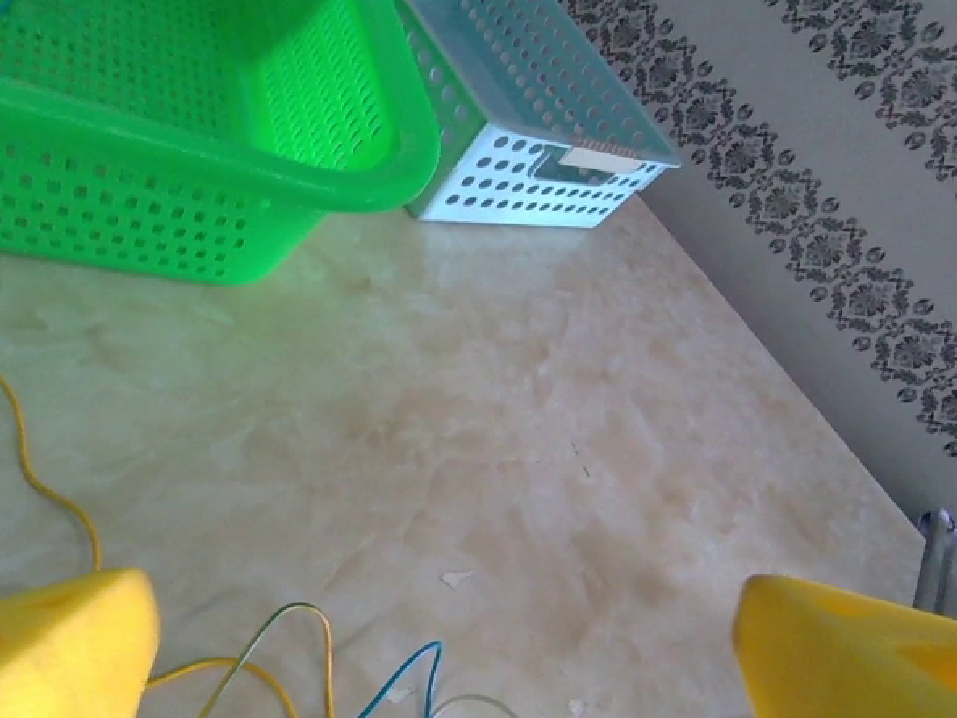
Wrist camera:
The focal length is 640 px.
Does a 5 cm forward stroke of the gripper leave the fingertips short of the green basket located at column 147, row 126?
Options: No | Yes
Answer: Yes
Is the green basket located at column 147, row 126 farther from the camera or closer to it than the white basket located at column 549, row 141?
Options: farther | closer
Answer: closer
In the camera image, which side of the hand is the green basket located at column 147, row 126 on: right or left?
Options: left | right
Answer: left
